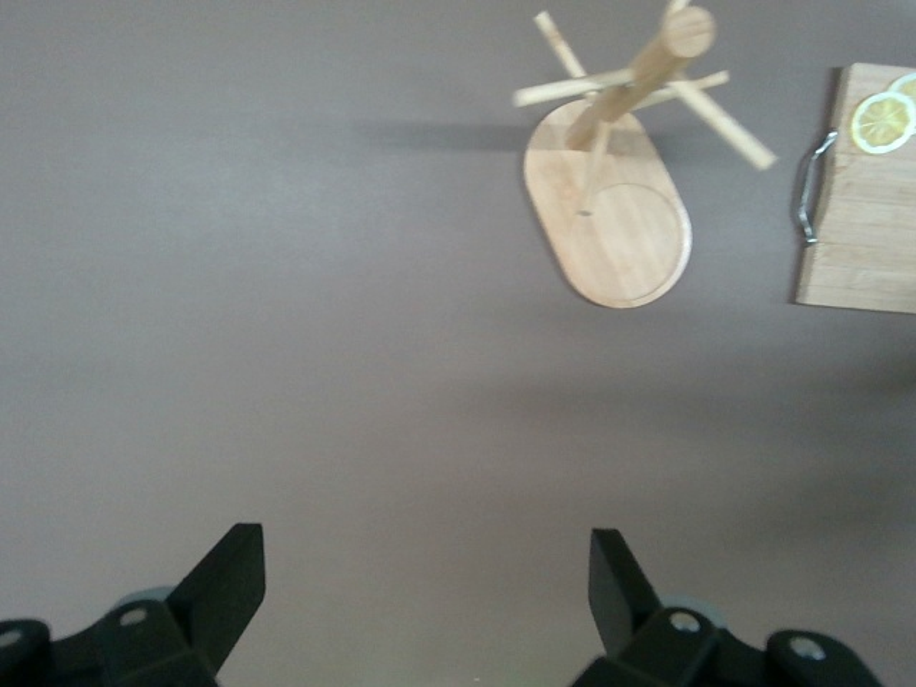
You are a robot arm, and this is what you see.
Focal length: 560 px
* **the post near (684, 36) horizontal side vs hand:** Right
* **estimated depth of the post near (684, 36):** 28 cm
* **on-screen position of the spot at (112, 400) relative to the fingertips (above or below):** Above
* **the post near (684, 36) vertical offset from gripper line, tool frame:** Up by 21 cm
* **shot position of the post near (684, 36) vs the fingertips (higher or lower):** Higher
